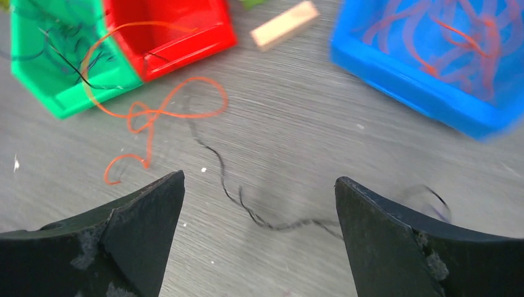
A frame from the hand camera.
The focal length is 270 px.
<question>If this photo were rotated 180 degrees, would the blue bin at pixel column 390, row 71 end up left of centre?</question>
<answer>Yes</answer>
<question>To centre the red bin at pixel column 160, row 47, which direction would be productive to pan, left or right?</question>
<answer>Left</answer>
